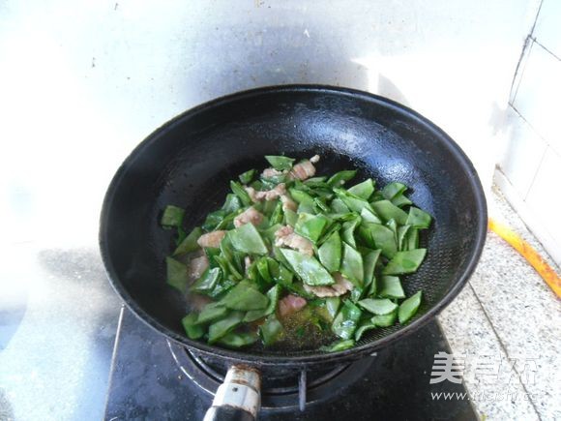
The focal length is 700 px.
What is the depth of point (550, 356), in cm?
61.6
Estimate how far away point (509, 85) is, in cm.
70.3
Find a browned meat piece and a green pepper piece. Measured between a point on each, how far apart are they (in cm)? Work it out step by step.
Browned meat piece: at (332, 288), depth ≈ 57.8 cm
Green pepper piece: at (308, 268), depth ≈ 58.0 cm
Gap in the image plane ≈ 2.6 cm
Depth gap = 58.0 - 57.8 = 0.2 cm
Distance = √(gap in the image plane² + depth gap²) = √(2.6² + 0.2²) = 2.6 cm
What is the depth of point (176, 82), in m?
0.67
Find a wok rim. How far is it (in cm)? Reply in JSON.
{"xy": [319, 354], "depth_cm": 48.2}
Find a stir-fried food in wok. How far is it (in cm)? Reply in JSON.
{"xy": [298, 259], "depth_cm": 58.4}
